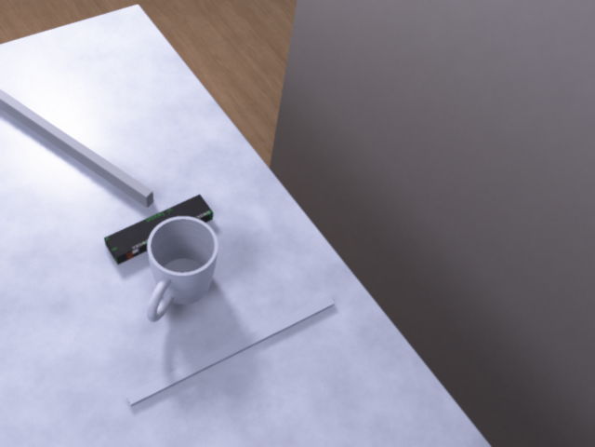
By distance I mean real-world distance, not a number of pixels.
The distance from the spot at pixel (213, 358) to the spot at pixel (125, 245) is 163mm.
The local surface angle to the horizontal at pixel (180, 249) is 84 degrees.
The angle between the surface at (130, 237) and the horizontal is 0 degrees.
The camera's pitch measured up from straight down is 35 degrees.
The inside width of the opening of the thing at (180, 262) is 64mm.
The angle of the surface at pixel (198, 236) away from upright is 3 degrees.
